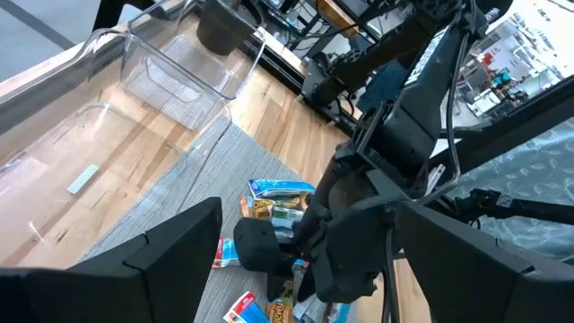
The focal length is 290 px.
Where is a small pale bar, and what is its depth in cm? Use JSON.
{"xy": [82, 179], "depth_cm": 32.0}
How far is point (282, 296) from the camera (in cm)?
37.7
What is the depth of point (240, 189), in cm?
45.7
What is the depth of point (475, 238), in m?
0.073
